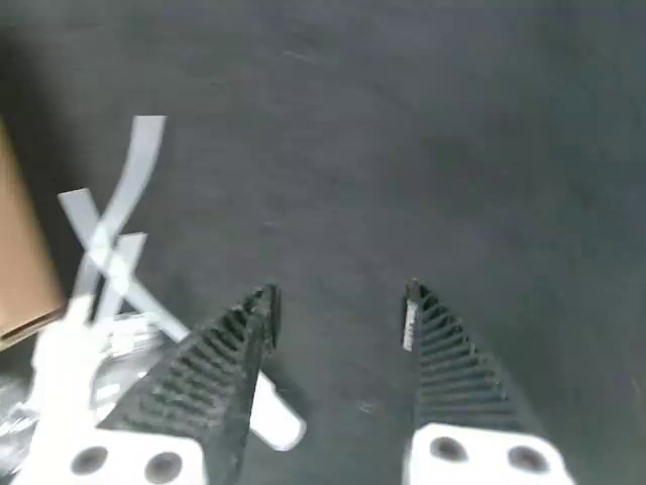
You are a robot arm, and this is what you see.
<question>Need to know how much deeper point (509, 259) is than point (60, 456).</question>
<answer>Point (509, 259) sits 0.149 metres further back.</answer>
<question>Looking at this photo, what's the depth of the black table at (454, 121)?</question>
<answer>The depth is 0.216 metres.</answer>
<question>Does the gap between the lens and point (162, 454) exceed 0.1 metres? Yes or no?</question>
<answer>No</answer>
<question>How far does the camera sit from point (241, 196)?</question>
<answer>0.213 metres.</answer>
